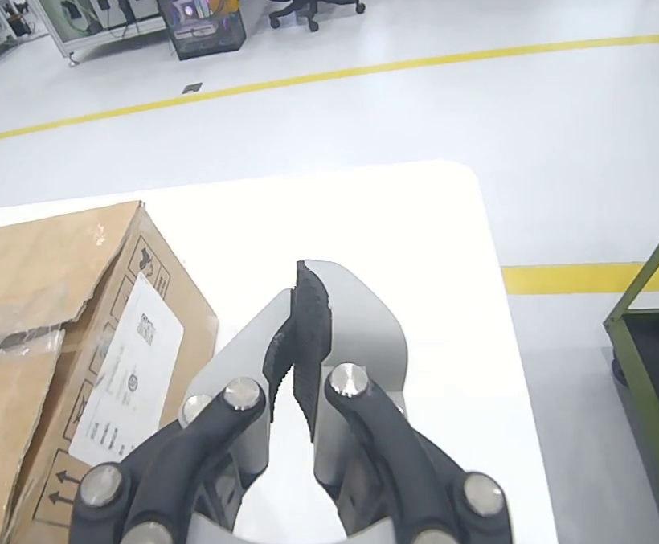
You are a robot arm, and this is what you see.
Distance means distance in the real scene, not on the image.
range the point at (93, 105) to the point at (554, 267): 2.79 m.
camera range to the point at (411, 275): 0.40 m.
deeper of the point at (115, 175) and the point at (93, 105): The point at (93, 105).
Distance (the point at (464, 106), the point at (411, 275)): 1.57 m.
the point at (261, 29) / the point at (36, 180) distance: 1.85 m.
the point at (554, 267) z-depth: 1.12 m.
